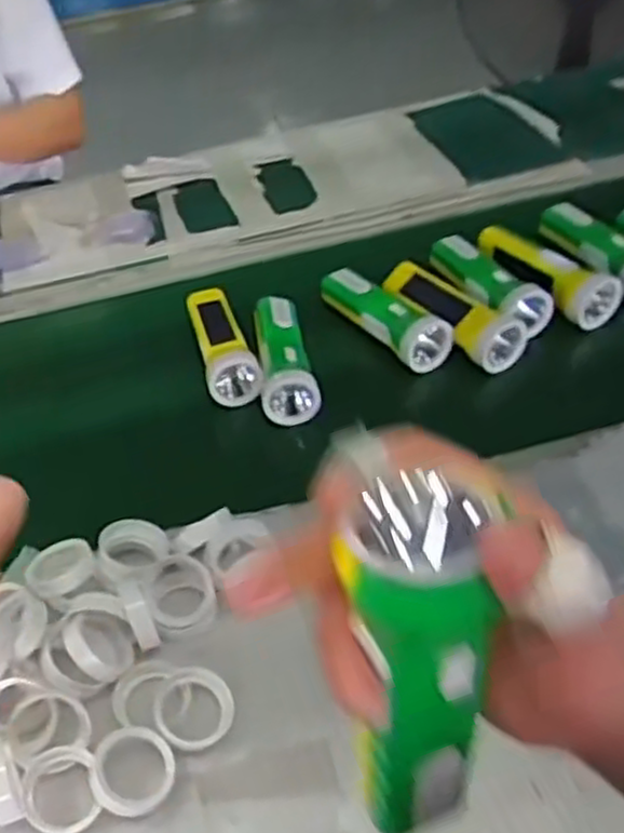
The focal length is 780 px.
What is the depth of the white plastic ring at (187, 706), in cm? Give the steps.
Endpoints: (193, 667), (193, 753)
True size ≈ 5.8 cm
Apparent size = 753 − 667 = 86 px
Depth = focal length × true size ÷ apparent size = 780 × 5.8 ÷ 86 = 52.6 cm
